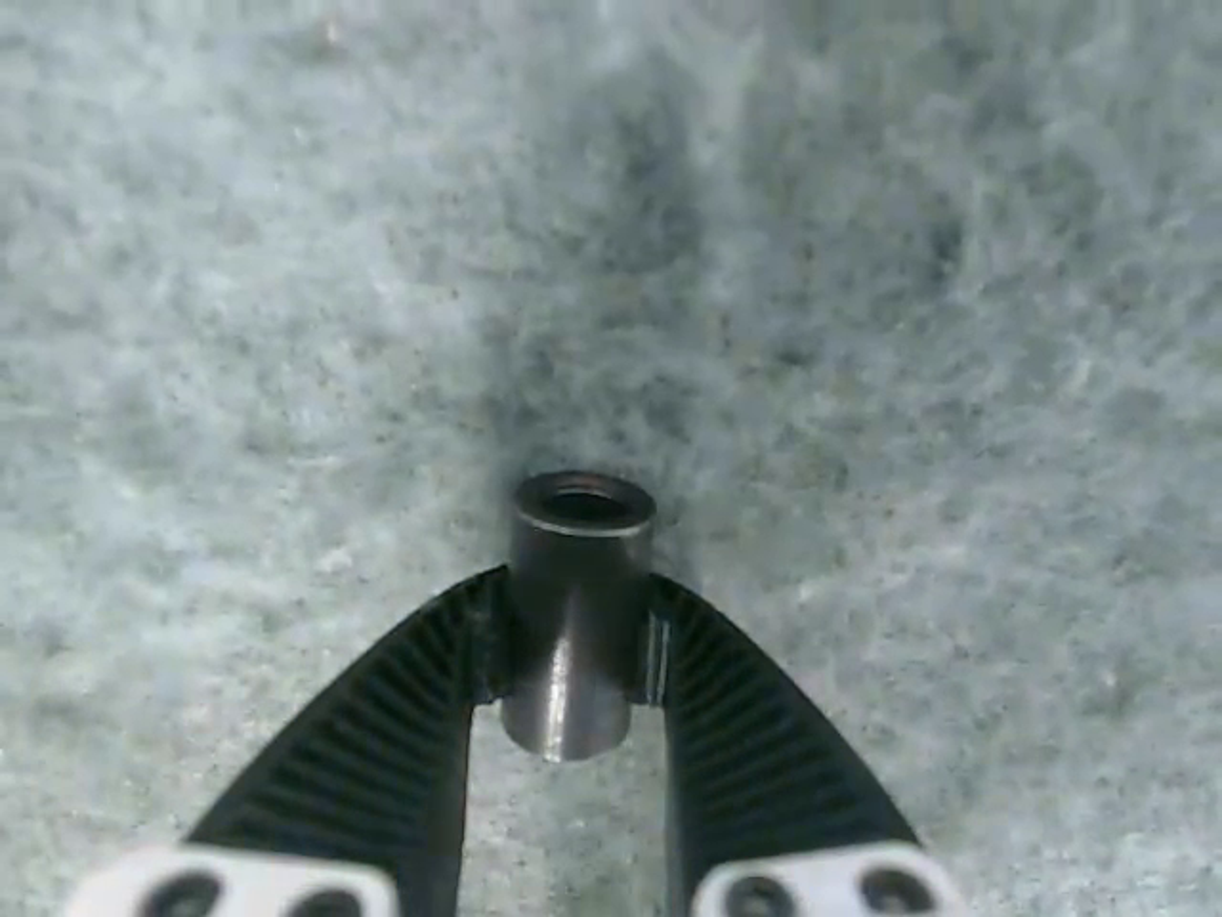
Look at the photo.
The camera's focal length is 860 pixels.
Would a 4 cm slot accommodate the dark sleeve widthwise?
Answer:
yes
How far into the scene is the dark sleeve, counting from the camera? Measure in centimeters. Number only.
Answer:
10.5
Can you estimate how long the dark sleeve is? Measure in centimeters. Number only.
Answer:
3.9
